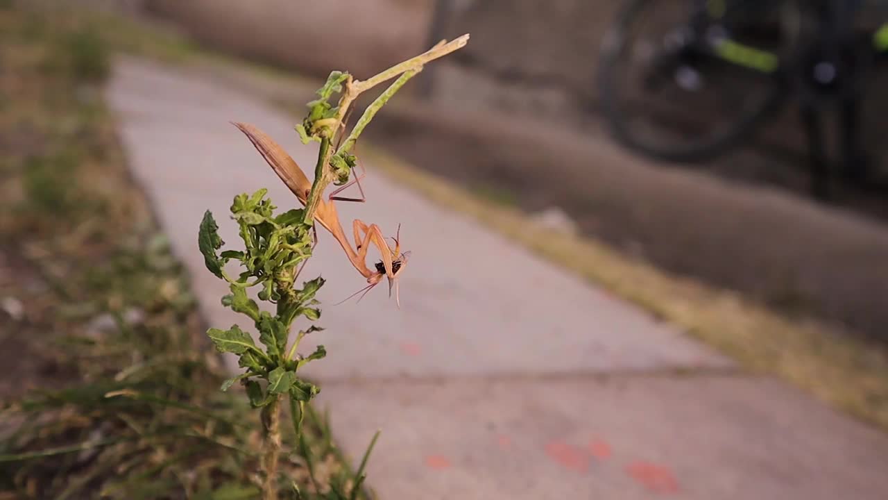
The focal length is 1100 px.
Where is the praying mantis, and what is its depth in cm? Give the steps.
Location: (332, 218)
Opposite edges: (240, 122), (399, 307)
Span in pixels = √((399 − 240)² + (307 − 122)²) = 244 px
Real span ≈ 5.9 cm
Depth = focal length × real span ÷ span in pixels = 1100 × 5.9 ÷ 244 = 26.6 cm
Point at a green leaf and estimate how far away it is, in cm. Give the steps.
Location: (211, 244)
Opposite edges: (205, 212), (216, 277)
Span in pixels = √((216 − 205)² + (277 − 212)²) = 66 px
Real span ≈ 1.6 cm
Depth = focal length × real span ÷ span in pixels = 1100 × 1.6 ÷ 66 = 26.7 cm
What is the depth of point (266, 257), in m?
0.271
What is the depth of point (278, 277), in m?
0.277
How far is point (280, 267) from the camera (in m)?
0.274
